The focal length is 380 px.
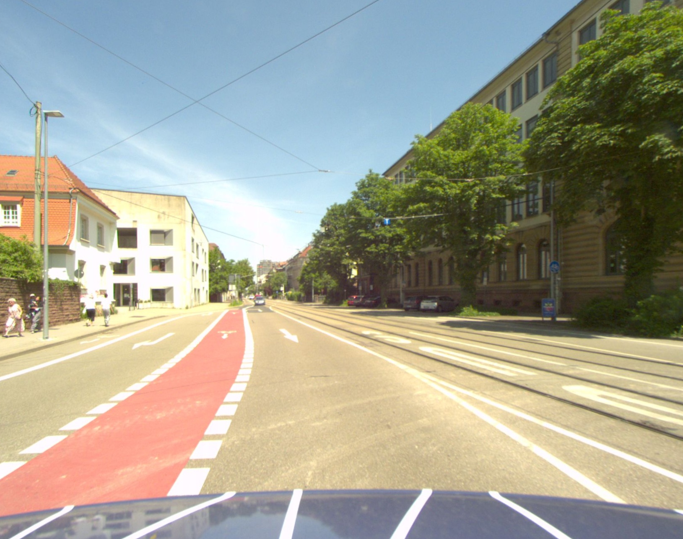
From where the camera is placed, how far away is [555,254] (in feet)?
91.8

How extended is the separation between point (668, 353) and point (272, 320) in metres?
18.5

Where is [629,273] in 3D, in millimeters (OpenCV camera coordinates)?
(11301, 252, 16675)

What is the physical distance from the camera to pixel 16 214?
21.1m

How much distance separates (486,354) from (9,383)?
1160 centimetres

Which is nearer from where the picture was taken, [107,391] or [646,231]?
[107,391]

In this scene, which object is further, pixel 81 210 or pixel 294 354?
pixel 81 210

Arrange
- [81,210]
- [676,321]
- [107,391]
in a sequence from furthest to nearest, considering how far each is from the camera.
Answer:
[81,210]
[676,321]
[107,391]

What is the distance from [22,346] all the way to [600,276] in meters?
29.3

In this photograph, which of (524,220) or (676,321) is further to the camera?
(524,220)

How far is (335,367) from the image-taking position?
29.4ft

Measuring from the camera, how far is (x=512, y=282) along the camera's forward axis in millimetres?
32390

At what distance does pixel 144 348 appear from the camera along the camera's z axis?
12179mm

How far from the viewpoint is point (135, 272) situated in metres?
42.9

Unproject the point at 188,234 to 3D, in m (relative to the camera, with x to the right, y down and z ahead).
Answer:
(-19.02, -4.31, 45.42)

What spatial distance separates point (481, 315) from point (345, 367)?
1966cm

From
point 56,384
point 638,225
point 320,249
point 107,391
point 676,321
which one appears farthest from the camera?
point 320,249

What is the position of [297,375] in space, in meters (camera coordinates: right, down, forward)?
(-0.99, 2.31, 8.03)

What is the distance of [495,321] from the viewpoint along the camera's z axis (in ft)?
77.9

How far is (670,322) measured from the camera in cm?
1496

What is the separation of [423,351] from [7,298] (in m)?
16.4

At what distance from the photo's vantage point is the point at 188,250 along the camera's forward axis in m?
45.9

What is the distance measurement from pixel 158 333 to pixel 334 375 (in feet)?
40.1
